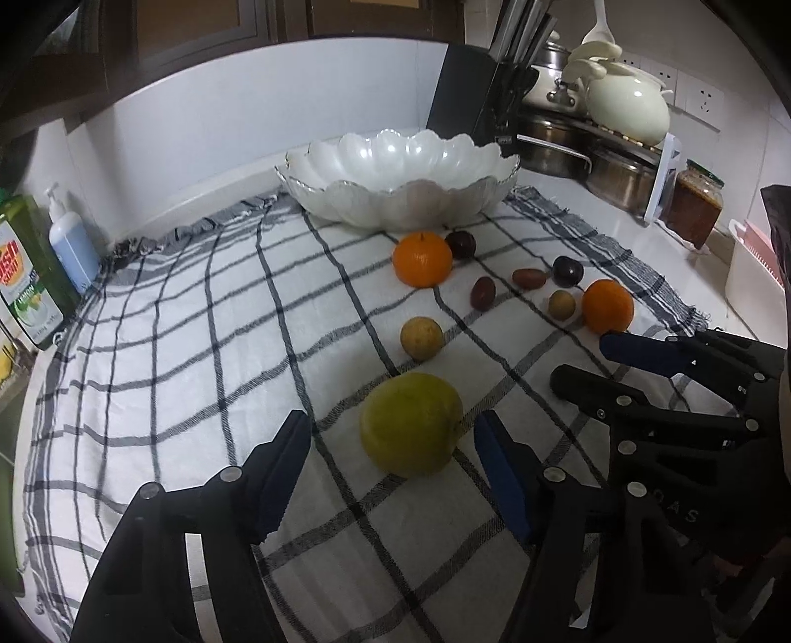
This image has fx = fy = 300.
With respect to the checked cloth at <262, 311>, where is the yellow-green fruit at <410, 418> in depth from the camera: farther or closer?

closer

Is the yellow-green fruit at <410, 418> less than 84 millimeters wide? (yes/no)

yes

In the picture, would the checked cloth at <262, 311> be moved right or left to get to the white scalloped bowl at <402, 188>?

right

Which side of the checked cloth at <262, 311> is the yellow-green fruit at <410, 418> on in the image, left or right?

right

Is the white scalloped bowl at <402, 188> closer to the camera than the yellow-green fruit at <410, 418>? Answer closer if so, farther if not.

farther

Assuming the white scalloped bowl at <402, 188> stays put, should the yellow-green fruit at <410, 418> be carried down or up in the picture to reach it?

up

